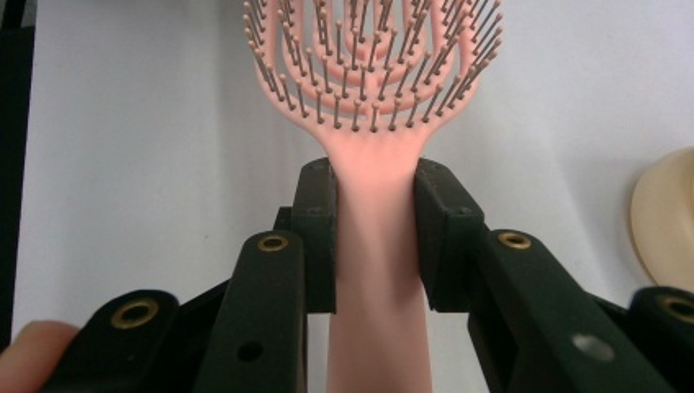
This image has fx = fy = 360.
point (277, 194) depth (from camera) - 16.4 centimetres
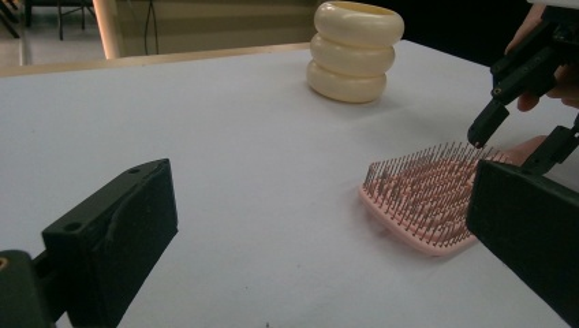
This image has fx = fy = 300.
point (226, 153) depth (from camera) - 24.6 centimetres
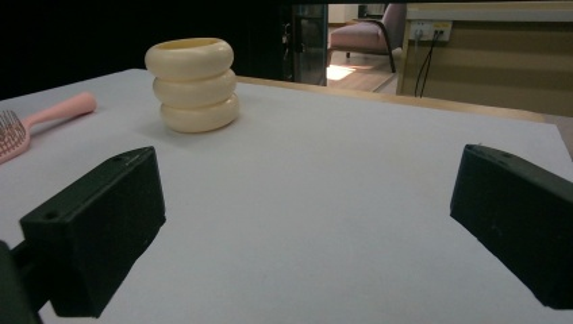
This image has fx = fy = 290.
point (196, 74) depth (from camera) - 32.6 centimetres
